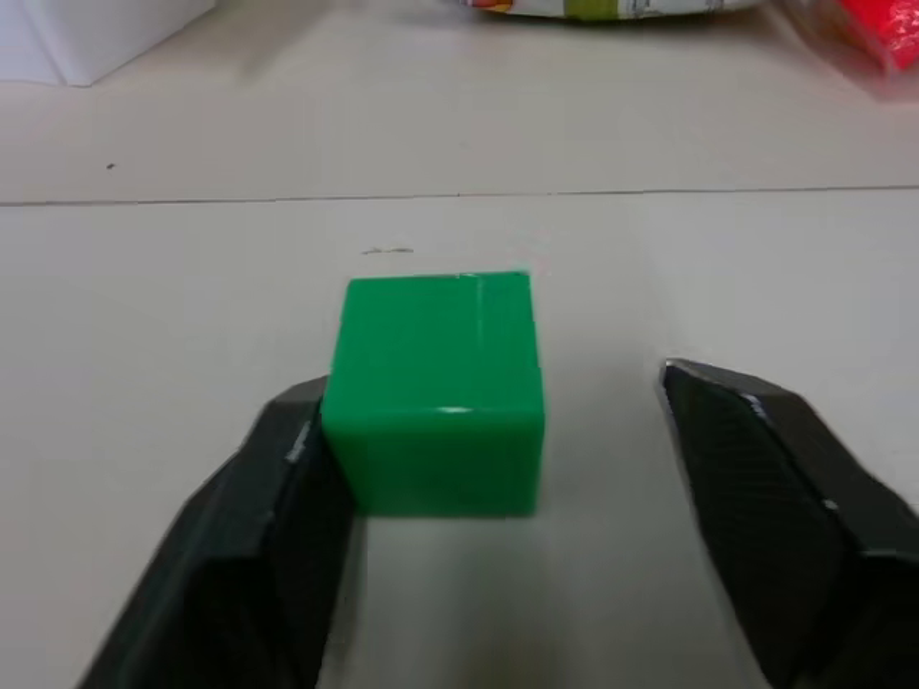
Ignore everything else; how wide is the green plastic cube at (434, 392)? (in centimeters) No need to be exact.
3 cm

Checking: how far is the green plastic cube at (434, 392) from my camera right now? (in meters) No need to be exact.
0.07 m

